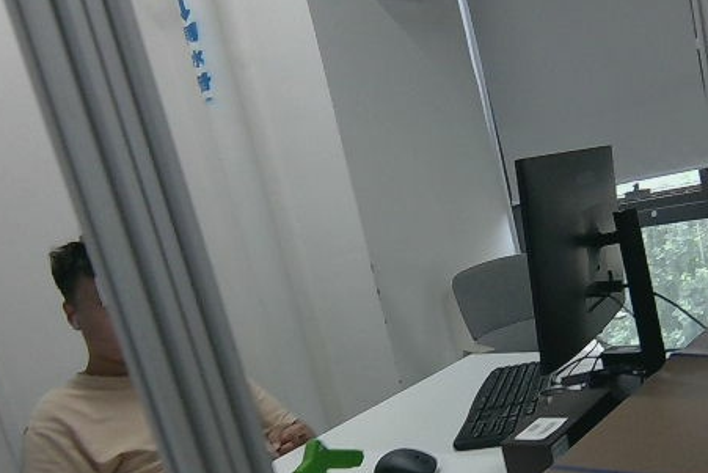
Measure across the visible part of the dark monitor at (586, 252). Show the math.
Real size ≈ 31.1 cm
Edge pixels: (572, 151), (598, 334)
Size in the image = √((598 − 572)² + (334 − 151)²) = 185 px
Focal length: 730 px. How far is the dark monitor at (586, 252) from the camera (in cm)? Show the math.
Distance = focal length × real size ÷ size in the image = 730 × 31.1 ÷ 185 = 122.7 cm
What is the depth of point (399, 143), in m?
2.497
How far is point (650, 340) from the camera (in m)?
1.250
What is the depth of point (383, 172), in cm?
242.2
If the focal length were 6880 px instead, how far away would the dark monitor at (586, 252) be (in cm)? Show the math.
Distance = focal length × real size ÷ size in the image = 6880 × 31.1 ÷ 185 = 1156.6 cm
